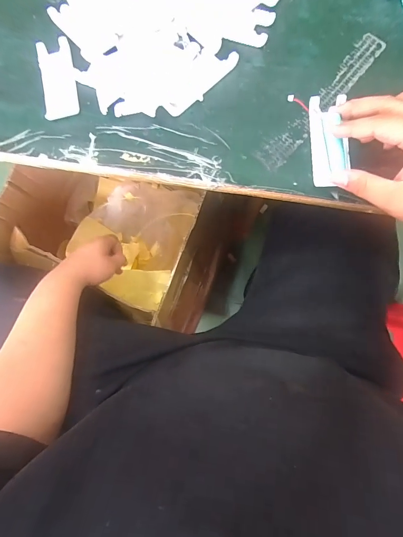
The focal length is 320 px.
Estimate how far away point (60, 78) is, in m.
0.387
